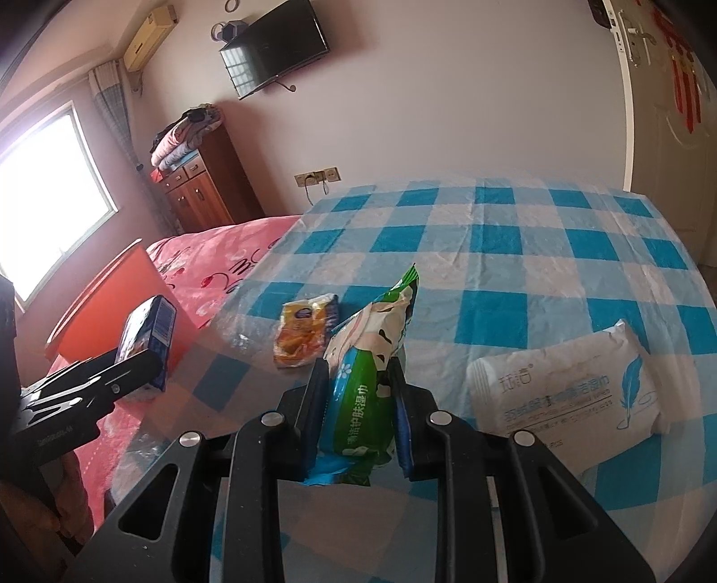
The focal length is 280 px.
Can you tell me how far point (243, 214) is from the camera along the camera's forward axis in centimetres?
194.4

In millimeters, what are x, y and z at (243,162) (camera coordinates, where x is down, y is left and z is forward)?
(-981, 872, 1816)

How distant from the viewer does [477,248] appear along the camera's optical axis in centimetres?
26.2

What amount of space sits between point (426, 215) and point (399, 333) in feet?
0.855

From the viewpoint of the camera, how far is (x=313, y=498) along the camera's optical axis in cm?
13.5

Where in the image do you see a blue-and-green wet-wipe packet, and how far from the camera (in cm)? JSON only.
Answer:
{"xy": [363, 382], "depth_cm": 9.6}

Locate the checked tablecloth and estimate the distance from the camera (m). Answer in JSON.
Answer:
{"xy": [516, 251], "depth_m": 0.240}

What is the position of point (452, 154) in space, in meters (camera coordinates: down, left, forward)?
(-0.690, -0.471, 1.211)

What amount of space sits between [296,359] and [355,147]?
4.862 feet

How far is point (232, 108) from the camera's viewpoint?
1.479m

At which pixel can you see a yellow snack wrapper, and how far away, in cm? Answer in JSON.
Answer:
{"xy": [305, 330], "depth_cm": 23.5}

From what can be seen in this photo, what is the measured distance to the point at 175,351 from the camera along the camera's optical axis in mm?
290

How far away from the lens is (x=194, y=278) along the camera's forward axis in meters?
0.689

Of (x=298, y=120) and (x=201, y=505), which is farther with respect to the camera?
(x=298, y=120)

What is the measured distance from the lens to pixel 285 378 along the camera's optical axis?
0.707ft

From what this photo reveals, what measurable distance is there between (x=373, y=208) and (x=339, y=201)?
8.7cm

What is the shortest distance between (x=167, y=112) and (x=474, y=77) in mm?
2500

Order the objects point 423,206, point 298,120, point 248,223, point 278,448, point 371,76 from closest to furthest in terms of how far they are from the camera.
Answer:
point 278,448, point 423,206, point 248,223, point 371,76, point 298,120

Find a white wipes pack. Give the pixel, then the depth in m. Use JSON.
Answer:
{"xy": [570, 390], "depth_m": 0.113}

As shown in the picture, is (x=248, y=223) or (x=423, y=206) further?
(x=248, y=223)

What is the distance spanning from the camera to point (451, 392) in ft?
0.541
